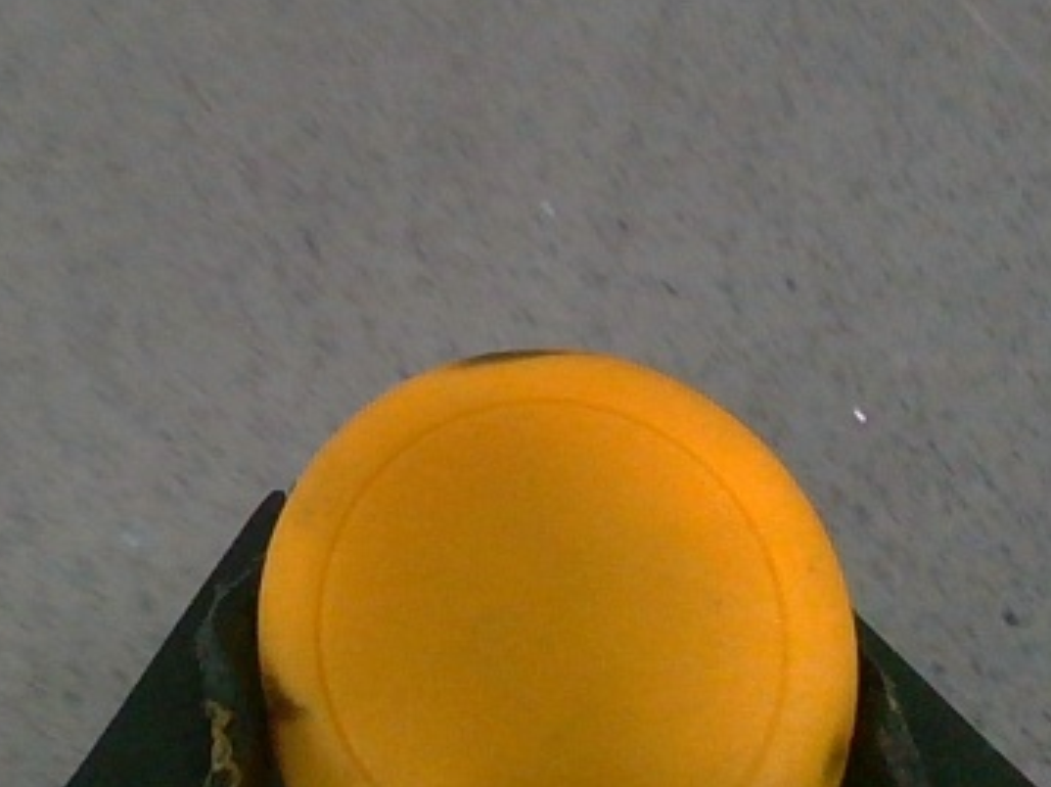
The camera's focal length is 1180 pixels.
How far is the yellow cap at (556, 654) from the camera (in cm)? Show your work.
Physical span ≈ 3.8 cm
Edge pixels: (262, 654), (855, 654)
Span in the image = 855 - 262 = 593 px
Distance = focal length · physical span / span in the image = 1180 · 3.8 / 593 = 7.6 cm
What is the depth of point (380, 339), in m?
0.292
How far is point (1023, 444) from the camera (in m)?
0.275
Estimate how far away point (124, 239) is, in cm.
31.2
